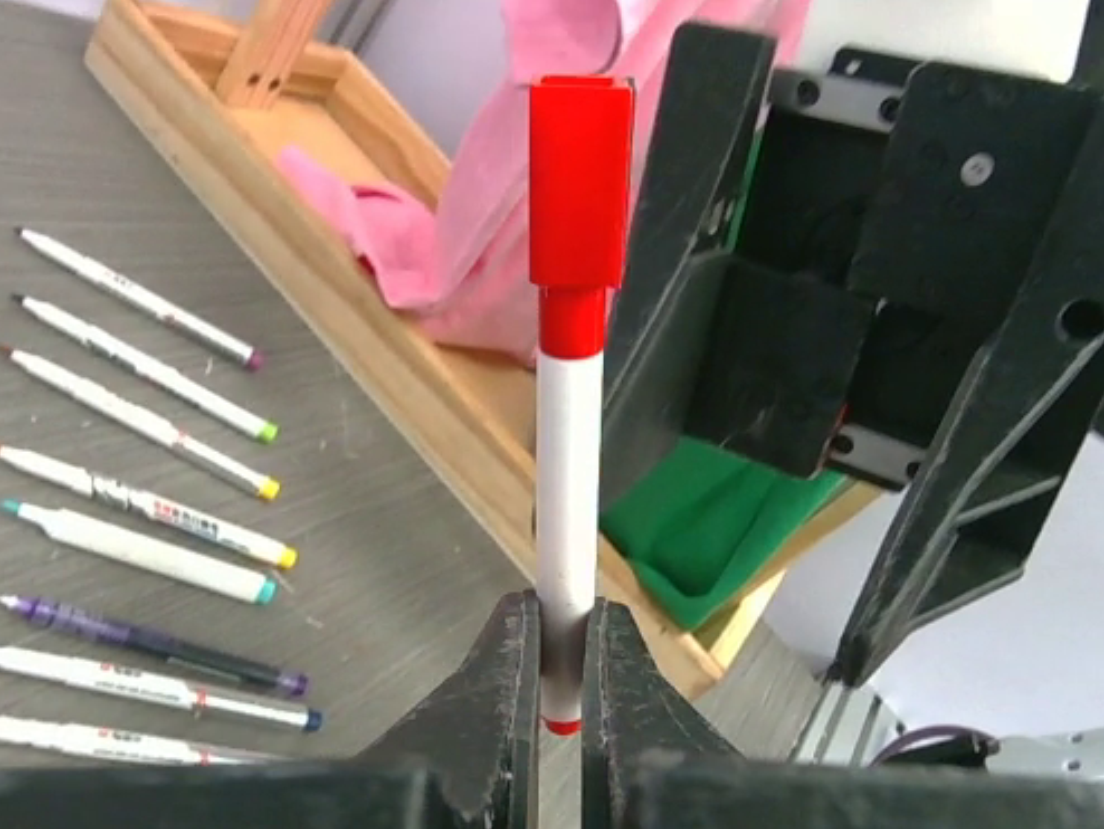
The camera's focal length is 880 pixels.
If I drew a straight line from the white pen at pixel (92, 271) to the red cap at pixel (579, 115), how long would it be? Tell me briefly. Around 43.5 centimeters.
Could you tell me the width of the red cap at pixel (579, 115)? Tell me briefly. 1.1 centimeters
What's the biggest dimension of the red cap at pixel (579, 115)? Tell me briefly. Somewhere around 3.3 centimeters.
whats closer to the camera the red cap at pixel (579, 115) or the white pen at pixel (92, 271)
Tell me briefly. The red cap sits closer.
